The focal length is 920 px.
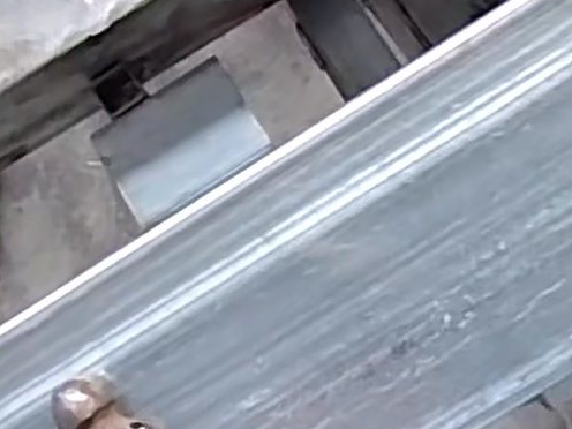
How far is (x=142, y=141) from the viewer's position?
0.41 meters

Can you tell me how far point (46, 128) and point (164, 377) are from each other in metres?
0.14

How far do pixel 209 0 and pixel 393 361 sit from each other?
0.18 meters

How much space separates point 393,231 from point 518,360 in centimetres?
7.5

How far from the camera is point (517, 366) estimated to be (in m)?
0.40

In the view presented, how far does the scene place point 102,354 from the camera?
406 mm

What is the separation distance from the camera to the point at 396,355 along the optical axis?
1.309ft

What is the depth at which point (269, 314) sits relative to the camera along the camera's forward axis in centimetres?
40.2

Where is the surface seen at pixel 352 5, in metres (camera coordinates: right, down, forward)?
(0.032, -0.105, 0.465)

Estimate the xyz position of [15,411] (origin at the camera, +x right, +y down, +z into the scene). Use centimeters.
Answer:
(-12.3, 8.9, 41.0)

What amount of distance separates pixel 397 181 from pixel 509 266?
0.195ft

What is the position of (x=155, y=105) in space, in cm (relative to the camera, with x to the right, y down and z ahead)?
(-6.0, -5.0, 41.5)

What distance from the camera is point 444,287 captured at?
401 millimetres

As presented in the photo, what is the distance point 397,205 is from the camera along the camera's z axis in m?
0.41

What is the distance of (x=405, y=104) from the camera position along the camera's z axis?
1.338ft

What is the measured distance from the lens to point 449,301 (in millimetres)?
400
